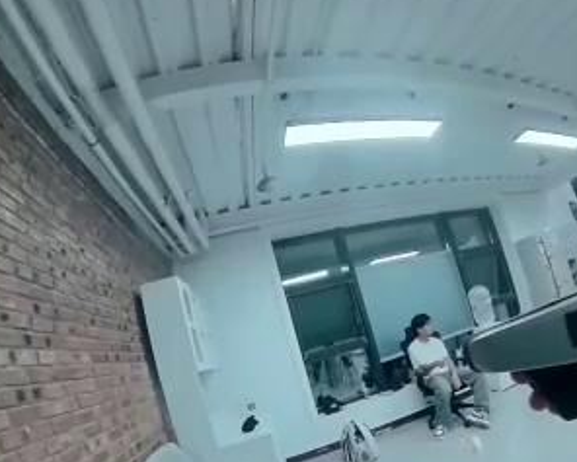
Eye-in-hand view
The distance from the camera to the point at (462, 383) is 2.3 metres.
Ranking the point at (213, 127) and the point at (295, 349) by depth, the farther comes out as the point at (295, 349).
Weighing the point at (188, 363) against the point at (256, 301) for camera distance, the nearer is the point at (188, 363).
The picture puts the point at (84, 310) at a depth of 1.2 metres.
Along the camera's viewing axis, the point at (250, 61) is 1.8 metres out.
